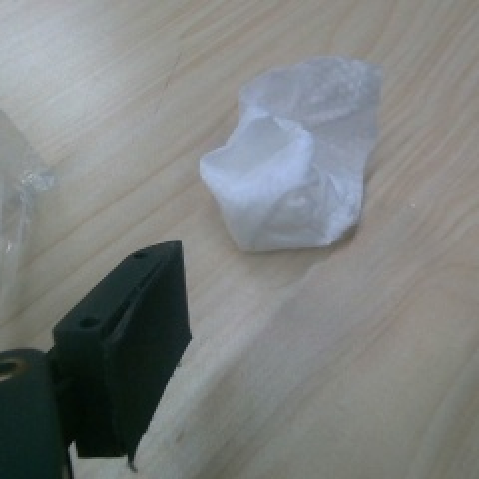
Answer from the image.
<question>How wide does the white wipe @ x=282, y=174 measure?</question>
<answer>2.5 in</answer>
